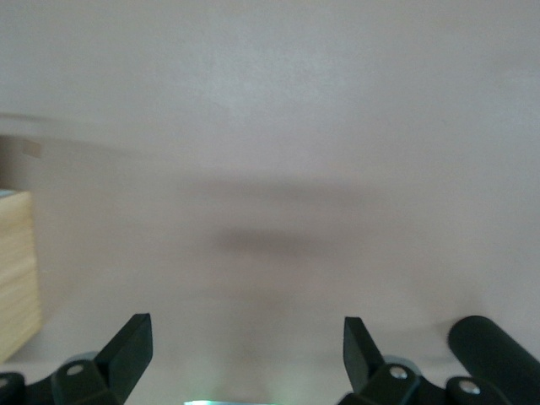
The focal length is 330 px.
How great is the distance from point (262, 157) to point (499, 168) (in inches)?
15.21

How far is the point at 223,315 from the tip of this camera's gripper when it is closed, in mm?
452

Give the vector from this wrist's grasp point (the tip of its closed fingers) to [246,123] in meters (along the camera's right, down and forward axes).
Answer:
(-0.028, -0.184, 0.342)

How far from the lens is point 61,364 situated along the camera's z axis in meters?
0.607

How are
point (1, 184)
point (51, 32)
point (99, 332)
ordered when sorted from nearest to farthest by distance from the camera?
point (51, 32)
point (1, 184)
point (99, 332)

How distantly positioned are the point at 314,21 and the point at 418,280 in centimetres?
45.9

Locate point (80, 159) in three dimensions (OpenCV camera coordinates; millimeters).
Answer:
(-304, -70, 515)

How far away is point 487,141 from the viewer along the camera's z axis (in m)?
0.518

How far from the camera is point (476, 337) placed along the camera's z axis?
1.793ft

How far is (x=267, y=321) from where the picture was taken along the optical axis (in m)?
0.591

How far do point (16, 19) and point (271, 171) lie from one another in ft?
1.398

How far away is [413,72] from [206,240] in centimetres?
41.9

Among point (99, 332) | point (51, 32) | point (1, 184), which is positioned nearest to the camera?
point (51, 32)

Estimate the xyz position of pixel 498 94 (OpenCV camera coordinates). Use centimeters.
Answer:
(35.0, -17.0, 50.0)

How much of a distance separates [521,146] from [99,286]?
29.33 inches

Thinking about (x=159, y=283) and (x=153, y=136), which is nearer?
(x=153, y=136)

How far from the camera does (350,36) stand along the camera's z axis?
0.477 meters

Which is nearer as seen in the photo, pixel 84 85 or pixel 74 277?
pixel 84 85

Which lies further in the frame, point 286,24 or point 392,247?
point 392,247

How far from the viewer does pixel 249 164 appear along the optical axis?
52.1cm

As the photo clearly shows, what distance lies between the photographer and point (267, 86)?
492 millimetres

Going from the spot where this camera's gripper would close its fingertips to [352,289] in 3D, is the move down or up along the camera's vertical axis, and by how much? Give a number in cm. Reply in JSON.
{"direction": "down", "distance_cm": 9.3}

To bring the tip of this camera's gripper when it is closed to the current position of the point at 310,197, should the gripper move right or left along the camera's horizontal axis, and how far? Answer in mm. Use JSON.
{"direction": "right", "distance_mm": 74}

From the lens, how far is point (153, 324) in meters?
0.589

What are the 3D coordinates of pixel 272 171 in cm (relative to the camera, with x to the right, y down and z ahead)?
(0.1, -5.1, 52.4)

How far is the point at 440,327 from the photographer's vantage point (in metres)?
0.601

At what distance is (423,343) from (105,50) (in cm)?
73.3
